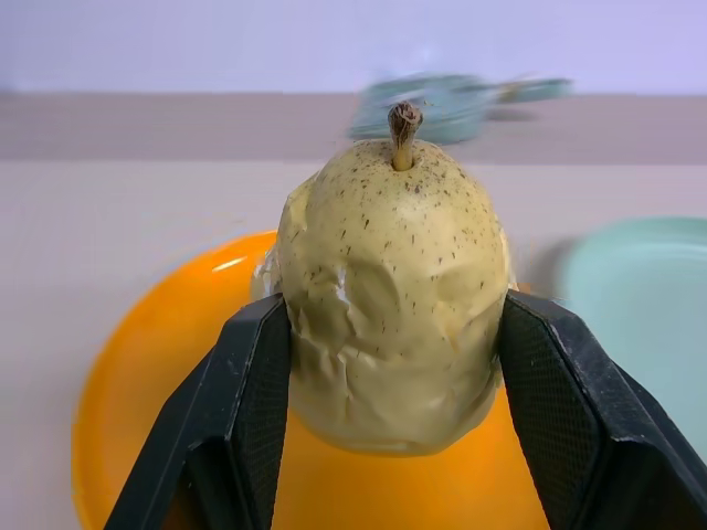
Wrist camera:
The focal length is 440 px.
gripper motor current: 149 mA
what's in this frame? A gripper's black jaws are holding a pale-yellow fake-looking pear over an orange plate, with a light teal dish and a blurry teal object on the table behind.
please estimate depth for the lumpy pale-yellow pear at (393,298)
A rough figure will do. 83 mm
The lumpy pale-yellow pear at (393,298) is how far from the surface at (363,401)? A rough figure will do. 24 mm
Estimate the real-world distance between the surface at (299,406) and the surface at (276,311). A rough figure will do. 27 mm
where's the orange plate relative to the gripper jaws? The orange plate is below the gripper jaws.
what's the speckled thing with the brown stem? a pear, probably artificial
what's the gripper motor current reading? The gripper motor current is 149 mA.
